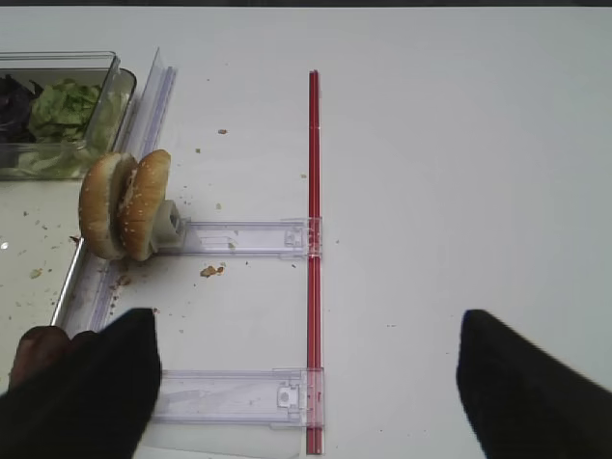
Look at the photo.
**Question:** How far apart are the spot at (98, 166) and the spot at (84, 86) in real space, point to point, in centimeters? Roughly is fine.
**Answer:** 18 cm

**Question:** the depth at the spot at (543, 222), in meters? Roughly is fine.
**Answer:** 0.40 m

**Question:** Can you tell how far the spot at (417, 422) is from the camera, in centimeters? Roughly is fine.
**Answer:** 32 cm

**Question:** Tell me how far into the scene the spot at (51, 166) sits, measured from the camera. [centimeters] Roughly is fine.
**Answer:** 43 cm

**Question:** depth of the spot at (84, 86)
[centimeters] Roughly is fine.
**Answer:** 47 cm

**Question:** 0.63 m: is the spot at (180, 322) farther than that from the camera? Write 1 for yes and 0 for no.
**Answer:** 0

